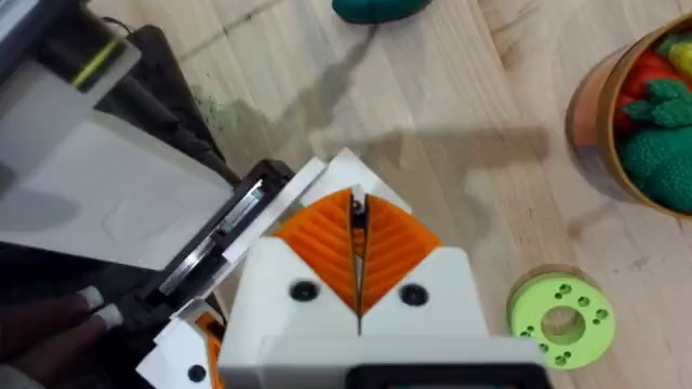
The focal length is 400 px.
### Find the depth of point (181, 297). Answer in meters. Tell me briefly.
Approximately 0.222 meters.

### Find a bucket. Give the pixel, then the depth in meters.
(593, 103), 0.288 meters

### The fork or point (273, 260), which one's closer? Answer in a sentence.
I can't spot any fork.

